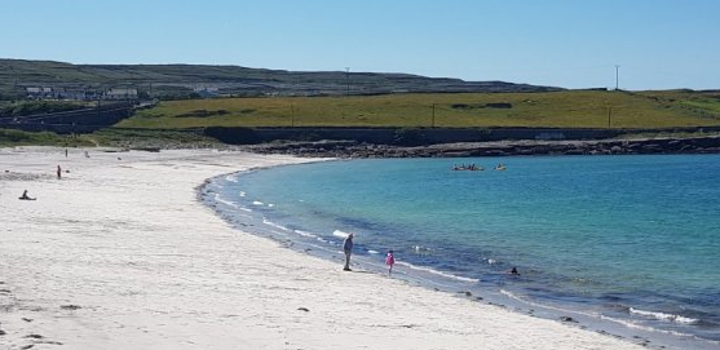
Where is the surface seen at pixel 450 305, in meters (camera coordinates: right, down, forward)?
(1.99, 2.87, 25.18)

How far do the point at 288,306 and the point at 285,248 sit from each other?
40.2 ft

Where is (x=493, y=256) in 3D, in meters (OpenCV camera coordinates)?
(4.18, 2.56, 36.06)

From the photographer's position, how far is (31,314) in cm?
2085

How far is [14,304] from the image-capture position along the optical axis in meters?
21.9

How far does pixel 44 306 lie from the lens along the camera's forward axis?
21.9m

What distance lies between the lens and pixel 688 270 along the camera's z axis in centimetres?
3197

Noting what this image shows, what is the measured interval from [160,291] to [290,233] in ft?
56.2

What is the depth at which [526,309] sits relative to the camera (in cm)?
2526

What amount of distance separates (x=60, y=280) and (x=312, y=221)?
22567 mm

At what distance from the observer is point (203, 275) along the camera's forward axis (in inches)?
1097

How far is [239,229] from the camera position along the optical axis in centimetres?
4147

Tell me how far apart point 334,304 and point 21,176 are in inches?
1724

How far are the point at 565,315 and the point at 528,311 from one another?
0.83 meters

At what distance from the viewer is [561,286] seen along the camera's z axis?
96.1ft

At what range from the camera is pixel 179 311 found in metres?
22.4

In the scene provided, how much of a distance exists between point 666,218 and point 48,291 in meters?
30.8

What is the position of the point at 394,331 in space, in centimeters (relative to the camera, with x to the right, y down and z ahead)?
(65, 290, 2125)
